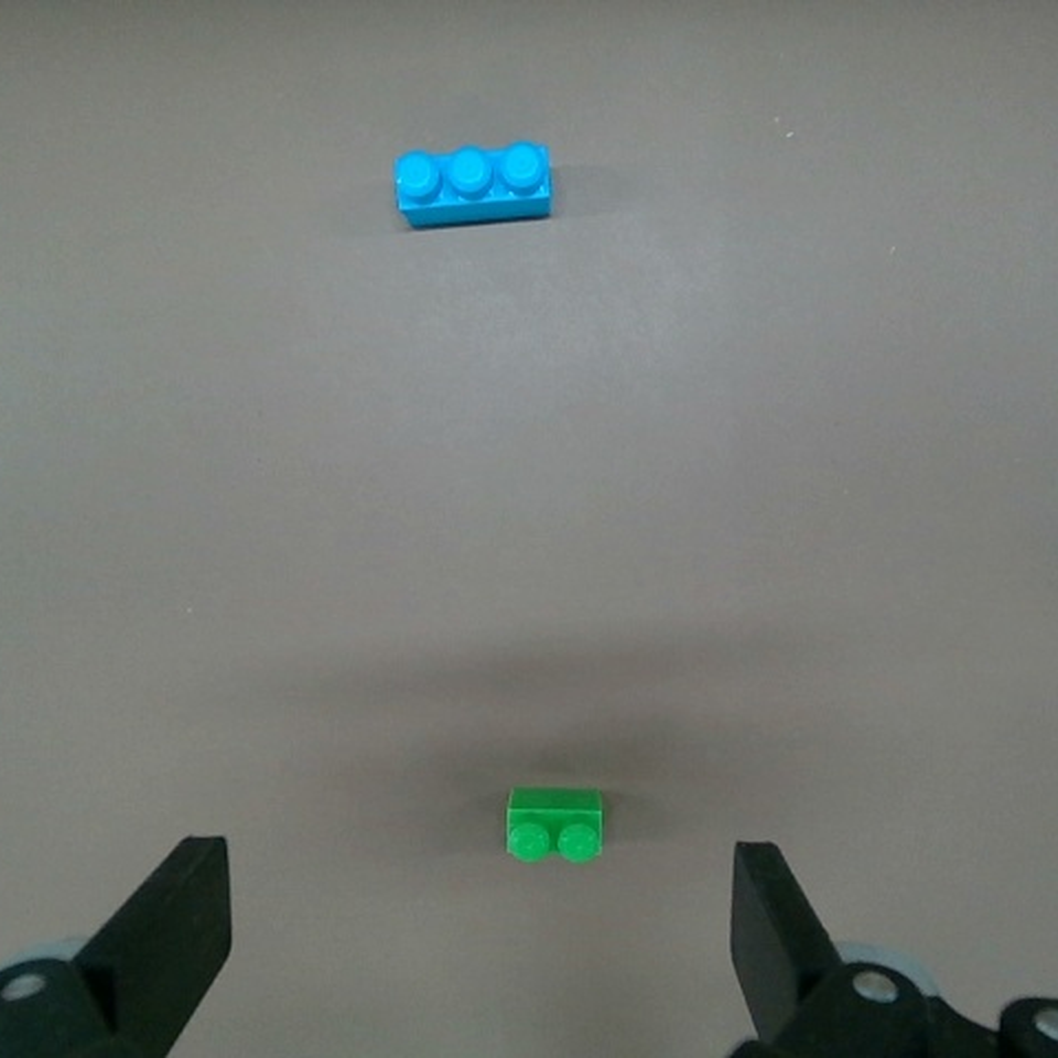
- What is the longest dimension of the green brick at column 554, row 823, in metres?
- About 0.063 metres, I think.
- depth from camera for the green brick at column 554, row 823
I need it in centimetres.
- Maybe 55.7 centimetres.
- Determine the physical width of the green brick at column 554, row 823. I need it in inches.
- Maybe 1.8 inches.
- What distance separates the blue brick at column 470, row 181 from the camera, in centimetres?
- Estimated at 50.8 centimetres.
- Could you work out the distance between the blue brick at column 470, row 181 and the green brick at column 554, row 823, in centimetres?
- It comes to 40.5 centimetres.
